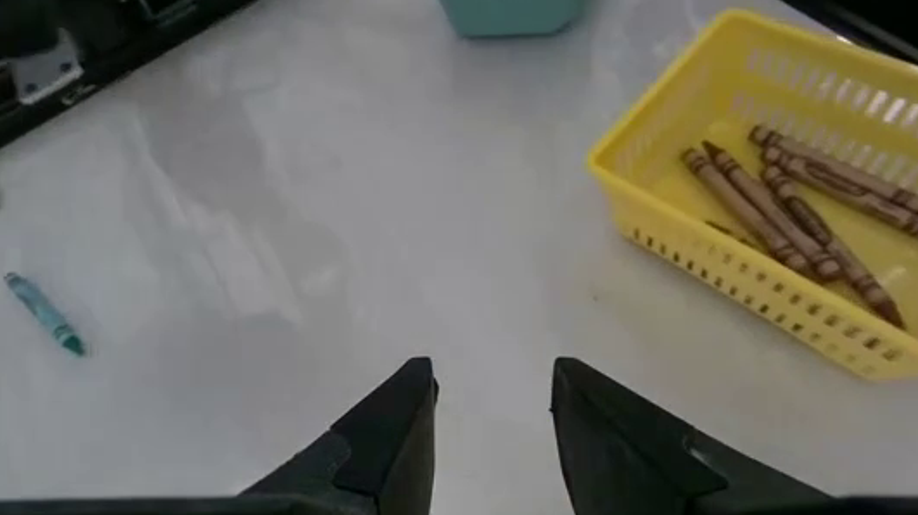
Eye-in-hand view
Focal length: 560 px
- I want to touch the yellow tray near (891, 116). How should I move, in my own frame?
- 181 millimetres to the right / 43 millimetres up / 151 millimetres forward
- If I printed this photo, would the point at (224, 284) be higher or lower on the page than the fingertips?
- higher
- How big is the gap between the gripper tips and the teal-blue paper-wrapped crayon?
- 332 millimetres
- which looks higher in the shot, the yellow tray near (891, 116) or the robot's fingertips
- the yellow tray near (891, 116)
